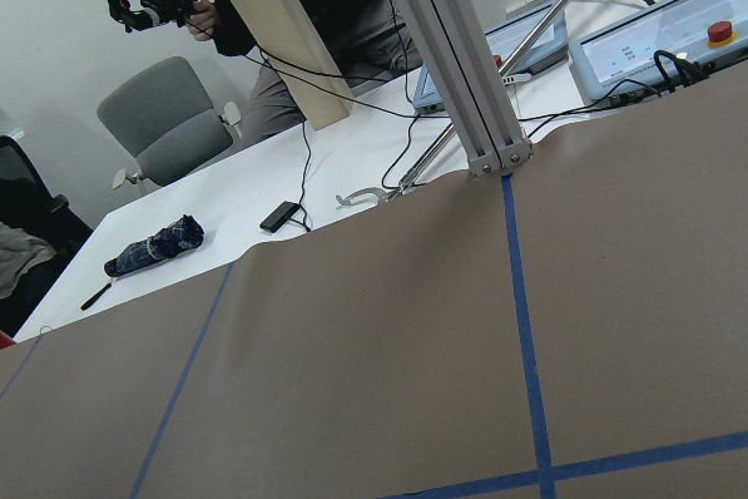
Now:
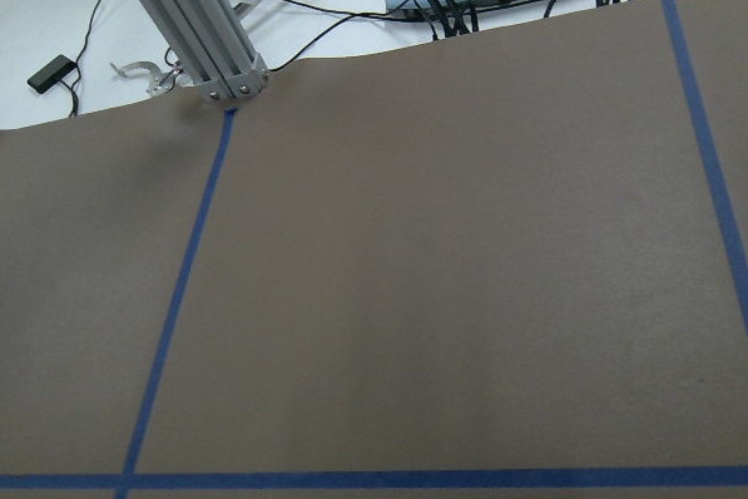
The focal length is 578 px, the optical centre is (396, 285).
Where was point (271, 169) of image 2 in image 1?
[570, 206]
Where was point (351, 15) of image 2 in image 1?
[552, 116]
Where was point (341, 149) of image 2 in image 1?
[638, 175]
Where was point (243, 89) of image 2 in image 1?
[514, 158]
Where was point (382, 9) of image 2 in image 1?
[584, 104]
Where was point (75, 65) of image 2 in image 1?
[300, 206]
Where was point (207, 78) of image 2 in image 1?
[481, 153]
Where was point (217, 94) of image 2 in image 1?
[489, 167]
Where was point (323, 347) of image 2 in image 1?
[715, 321]
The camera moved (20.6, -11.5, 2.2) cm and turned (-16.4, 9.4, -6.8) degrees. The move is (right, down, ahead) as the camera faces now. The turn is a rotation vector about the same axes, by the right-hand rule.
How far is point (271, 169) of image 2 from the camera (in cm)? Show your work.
In image 1: (570, 206)
Lens distortion: small
Corrected for the turn = (570, 206) rotated by (16.4, -9.4, 6.8) degrees = (498, 49)
Disparity in x = 498 − 271 = 227 px
Pixels from centre = 498 − 396 = 102 px
Depth = (focal length × move right − pixels from centre × move ahead) ÷ disparity = (578 × 20.6 − 102 × 2.2) ÷ 227 = (11906.8 − 224.4) ÷ 227 = 11682.4 ÷ 227 = 51.5 cm
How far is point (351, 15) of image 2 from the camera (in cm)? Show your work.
In image 1: (552, 116)
Lens distortion: small
Corrected for the turn = (552, 116) rotated by (16.4, -9.4, 6.8) degrees = (498, -58)
Disparity in x = 498 − 351 = 147 px
Pixels from centre = 498 − 396 = 102 px
Depth = (focal length × move right − pixels from centre × move ahead) ÷ disparity = (578 × 20.6 − 102 × 2.2) ÷ 147 = (11906.8 − 224.4) ÷ 147 = 11682.4 ÷ 147 = 79.5 cm
